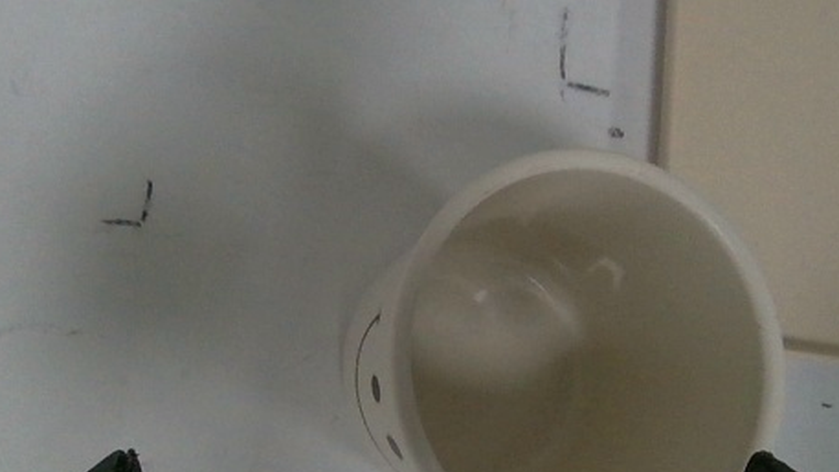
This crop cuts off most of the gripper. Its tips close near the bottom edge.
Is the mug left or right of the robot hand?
Right.
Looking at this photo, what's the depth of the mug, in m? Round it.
About 0.24 m.
